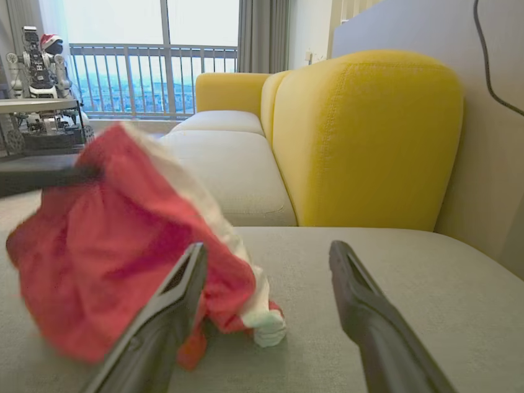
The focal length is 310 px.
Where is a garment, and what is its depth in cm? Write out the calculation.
Position in the image: (96, 248)
Endpoints: (43, 336), (223, 216)
Size in pixels = √((223 - 43)² + (336 - 216)²) = 216 px
True size ≈ 18.3 cm
Depth = focal length × true size / size in pixels = 310 × 18.3 / 216 = 26.3 cm
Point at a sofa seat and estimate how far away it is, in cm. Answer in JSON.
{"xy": [228, 157], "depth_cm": 107.9}
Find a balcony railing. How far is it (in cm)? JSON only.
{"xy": [134, 78], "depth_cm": 375.7}
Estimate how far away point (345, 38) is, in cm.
149.3
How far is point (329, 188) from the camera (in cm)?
66.2
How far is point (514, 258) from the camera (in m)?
0.561
